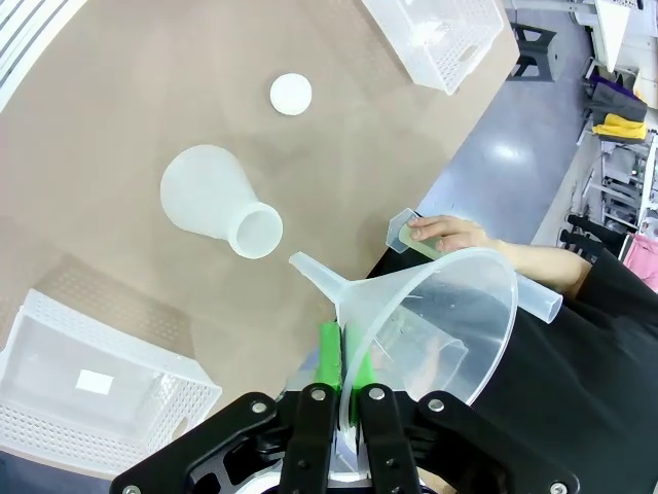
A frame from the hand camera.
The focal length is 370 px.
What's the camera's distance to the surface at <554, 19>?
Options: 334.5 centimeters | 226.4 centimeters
226.4 centimeters
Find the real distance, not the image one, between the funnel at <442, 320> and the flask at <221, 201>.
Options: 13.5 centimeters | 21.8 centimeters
21.8 centimeters
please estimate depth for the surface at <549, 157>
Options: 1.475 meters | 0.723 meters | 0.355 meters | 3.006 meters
3.006 meters
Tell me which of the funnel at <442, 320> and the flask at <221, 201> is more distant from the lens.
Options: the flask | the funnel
the flask
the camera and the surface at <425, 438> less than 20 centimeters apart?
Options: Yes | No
Yes
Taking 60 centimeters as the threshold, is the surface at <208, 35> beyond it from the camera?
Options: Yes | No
No
